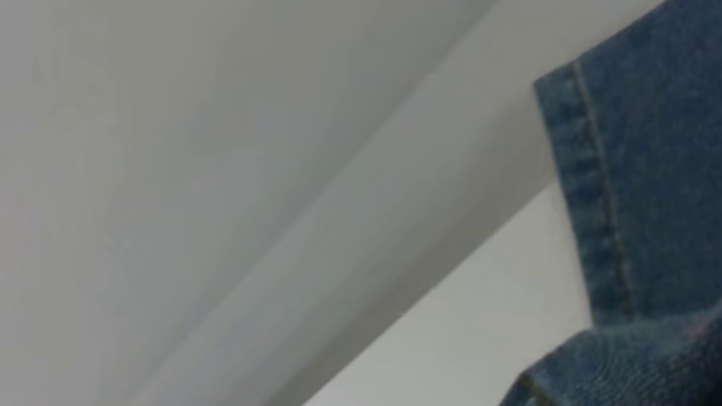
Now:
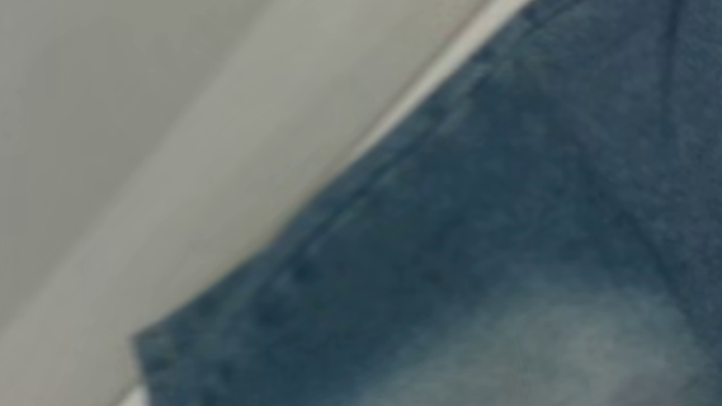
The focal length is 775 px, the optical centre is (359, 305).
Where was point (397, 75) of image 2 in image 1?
out of view
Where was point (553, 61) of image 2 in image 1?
out of view
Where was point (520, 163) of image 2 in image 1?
out of view
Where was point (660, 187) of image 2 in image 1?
out of view
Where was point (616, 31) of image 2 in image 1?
out of view
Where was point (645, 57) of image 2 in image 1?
out of view
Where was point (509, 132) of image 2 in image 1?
out of view
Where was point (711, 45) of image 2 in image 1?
out of view
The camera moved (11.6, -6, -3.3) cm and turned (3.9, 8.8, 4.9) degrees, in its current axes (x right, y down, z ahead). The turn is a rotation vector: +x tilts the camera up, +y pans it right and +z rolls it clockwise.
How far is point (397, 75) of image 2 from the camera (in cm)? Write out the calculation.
Match in image 1: out of view, so can't triangulate
Depth by eye ≈ 31.5 cm
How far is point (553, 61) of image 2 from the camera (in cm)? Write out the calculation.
Match in image 1: out of view, so can't triangulate
Depth by eye ≈ 28.6 cm
